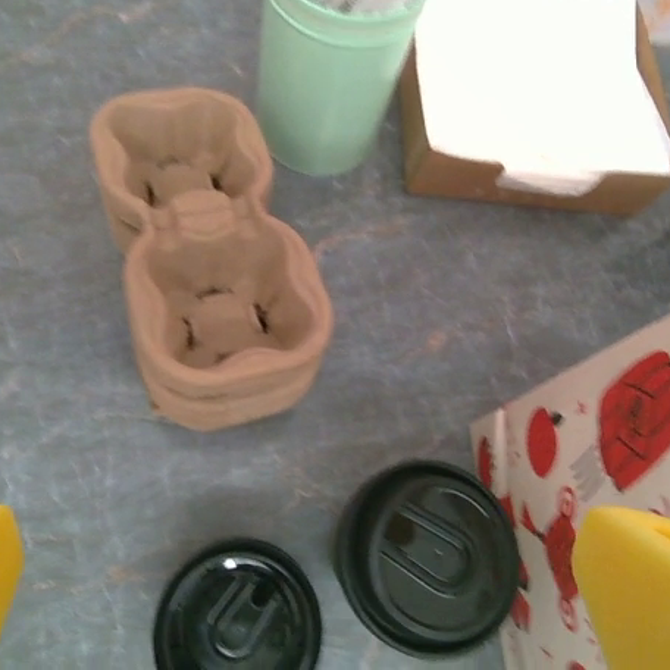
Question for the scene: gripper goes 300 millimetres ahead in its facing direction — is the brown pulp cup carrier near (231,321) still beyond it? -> nope
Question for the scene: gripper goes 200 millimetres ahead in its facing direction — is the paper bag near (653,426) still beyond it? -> nope
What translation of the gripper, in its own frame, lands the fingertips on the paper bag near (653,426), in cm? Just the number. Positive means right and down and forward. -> (13.6, 6.0, 11.1)
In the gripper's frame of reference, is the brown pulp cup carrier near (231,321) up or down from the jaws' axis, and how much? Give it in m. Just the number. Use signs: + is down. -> 0.081
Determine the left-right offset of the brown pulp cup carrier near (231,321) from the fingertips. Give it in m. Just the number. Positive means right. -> -0.039
